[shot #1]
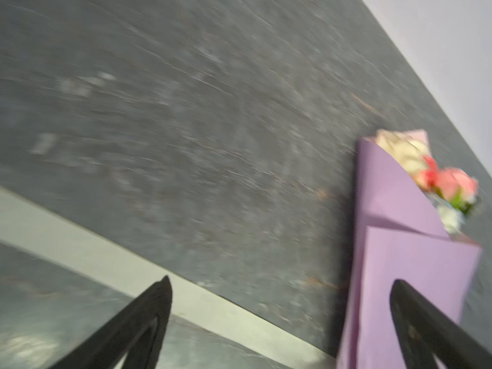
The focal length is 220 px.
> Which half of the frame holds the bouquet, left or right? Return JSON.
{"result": "right"}
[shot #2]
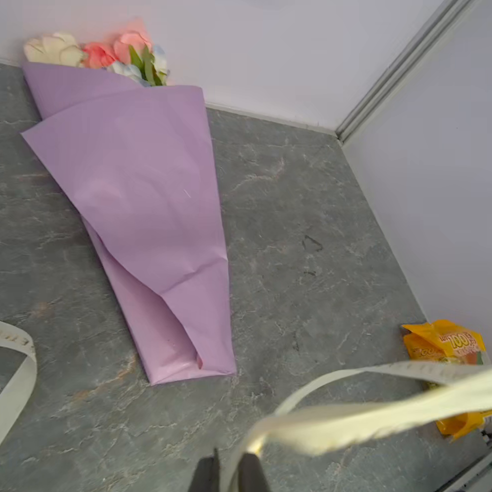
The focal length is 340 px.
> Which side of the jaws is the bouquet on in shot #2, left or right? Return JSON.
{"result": "left"}
